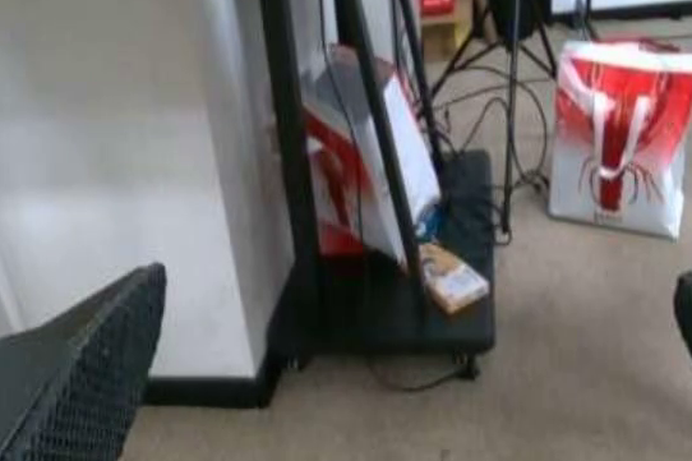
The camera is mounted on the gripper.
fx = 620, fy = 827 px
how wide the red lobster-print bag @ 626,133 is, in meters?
0.27
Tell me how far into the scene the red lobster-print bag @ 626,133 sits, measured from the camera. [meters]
1.31
